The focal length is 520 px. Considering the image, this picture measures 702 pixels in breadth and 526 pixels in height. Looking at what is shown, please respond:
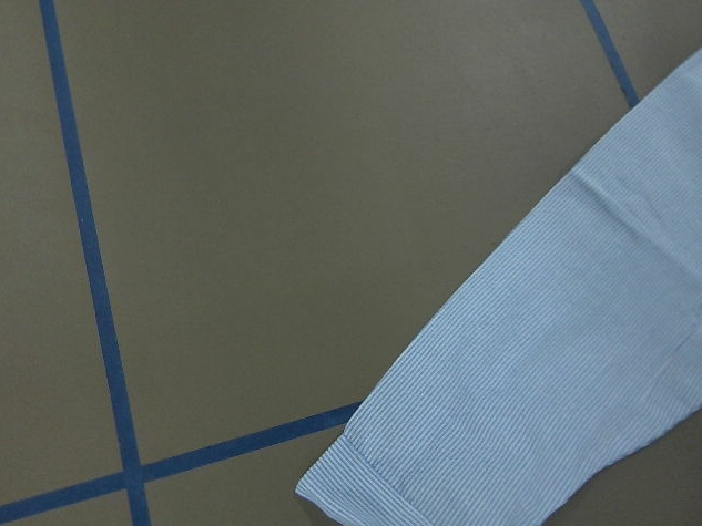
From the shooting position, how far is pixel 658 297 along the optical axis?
1.149 ft

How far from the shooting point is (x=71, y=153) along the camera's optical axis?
34.7cm

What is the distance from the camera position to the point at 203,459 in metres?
0.307

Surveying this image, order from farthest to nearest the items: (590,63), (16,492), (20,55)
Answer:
(590,63)
(20,55)
(16,492)

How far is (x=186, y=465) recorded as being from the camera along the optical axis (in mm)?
306

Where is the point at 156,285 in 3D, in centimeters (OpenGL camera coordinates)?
(-12.4, -1.4, -33.0)

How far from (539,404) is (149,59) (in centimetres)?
35.7

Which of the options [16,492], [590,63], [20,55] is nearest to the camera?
[16,492]

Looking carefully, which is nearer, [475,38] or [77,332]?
[77,332]

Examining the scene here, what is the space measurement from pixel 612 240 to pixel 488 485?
186 mm

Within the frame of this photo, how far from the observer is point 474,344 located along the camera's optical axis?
1.094ft

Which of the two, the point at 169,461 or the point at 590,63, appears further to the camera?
the point at 590,63

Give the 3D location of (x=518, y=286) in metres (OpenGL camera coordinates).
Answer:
(0.112, -0.016, -0.345)

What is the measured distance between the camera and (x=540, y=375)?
334 millimetres

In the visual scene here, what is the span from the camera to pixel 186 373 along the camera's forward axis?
31.8cm

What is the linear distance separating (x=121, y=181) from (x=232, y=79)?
0.346ft

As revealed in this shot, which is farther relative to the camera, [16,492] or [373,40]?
[373,40]

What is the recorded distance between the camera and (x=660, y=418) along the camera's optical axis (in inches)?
12.98

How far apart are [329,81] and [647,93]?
24.0 centimetres

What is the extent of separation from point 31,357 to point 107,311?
5.1 cm

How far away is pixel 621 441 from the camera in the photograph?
32.5 cm

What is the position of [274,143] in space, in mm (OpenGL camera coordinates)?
(-53, 83, -359)

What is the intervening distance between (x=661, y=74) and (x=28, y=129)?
0.463 m
